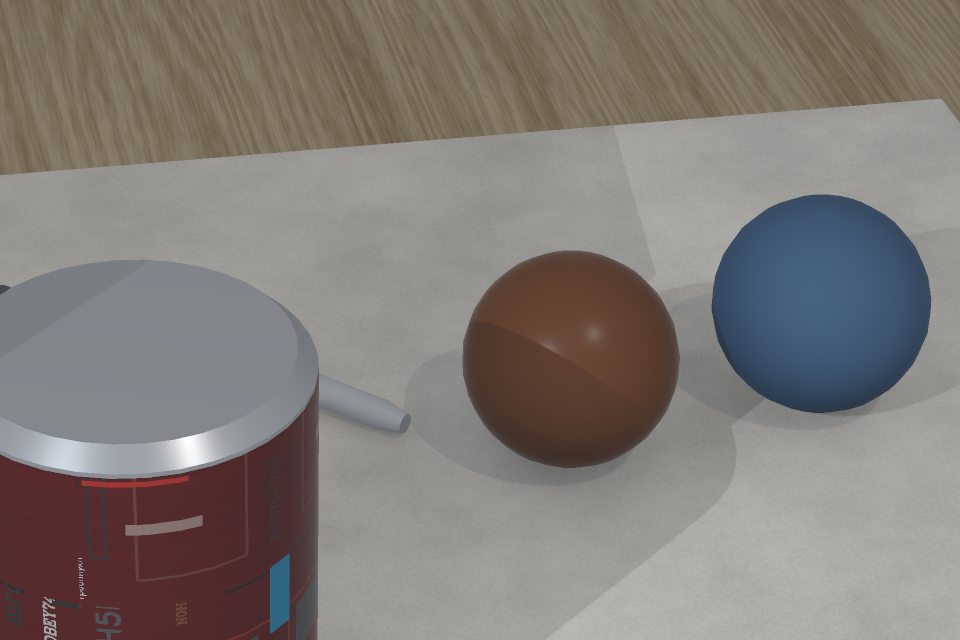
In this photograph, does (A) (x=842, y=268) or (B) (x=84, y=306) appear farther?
(A) (x=842, y=268)

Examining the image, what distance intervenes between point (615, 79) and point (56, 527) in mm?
2072

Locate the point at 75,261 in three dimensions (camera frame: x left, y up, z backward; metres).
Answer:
(0.111, 0.016, -0.811)

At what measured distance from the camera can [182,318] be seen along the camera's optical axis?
585 millimetres

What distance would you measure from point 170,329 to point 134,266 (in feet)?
0.082

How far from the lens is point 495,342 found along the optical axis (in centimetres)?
71.0

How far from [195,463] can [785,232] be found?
0.757 feet

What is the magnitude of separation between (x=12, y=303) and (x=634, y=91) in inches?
79.48

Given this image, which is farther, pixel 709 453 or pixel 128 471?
pixel 709 453

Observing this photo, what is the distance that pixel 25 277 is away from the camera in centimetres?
80.3

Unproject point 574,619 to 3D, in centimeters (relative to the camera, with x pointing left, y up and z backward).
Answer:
(-2.2, -7.0, -68.5)

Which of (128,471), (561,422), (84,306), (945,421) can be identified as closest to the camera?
(128,471)

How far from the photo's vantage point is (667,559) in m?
0.706

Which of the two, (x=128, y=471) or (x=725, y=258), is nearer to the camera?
(x=128, y=471)

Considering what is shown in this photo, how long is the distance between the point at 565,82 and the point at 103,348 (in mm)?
2035

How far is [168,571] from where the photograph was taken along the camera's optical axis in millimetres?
560

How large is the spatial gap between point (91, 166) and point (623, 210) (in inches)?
64.46

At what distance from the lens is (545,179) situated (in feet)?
2.817

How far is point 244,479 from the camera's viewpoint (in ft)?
1.830

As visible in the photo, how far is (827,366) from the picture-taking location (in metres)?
0.730

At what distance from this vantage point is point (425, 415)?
2.473 ft

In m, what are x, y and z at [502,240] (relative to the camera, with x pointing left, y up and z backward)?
(-0.006, 0.022, -0.829)

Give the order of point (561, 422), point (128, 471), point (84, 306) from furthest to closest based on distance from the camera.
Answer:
1. point (561, 422)
2. point (84, 306)
3. point (128, 471)
